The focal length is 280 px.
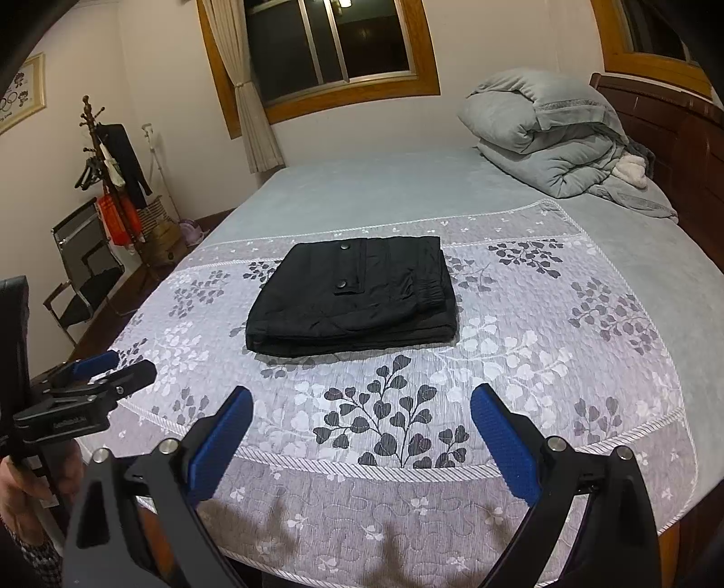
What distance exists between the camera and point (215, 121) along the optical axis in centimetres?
176.6

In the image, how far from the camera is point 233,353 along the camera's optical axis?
44.8 centimetres

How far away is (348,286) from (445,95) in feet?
6.408

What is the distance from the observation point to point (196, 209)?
2372mm

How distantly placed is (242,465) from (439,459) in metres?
0.248

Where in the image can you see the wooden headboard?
[678,135]

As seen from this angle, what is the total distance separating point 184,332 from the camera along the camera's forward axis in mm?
521

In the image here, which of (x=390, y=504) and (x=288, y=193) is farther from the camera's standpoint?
(x=288, y=193)

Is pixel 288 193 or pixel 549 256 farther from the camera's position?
pixel 288 193

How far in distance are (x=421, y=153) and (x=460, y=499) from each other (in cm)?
152.4

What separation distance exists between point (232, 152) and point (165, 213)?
34.50 inches

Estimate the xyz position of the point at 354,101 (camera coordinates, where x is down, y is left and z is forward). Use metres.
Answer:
(-1.548, 0.052, 1.655)

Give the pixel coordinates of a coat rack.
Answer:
(95,139)

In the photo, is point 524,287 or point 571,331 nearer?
point 571,331

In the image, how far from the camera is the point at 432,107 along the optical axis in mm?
1586

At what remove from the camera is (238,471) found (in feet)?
0.953

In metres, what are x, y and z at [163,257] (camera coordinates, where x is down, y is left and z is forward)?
(-0.451, 1.766, 1.986)

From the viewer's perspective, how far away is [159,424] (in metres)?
0.349

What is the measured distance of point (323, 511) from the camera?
248 mm

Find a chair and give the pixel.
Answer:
[81,271]
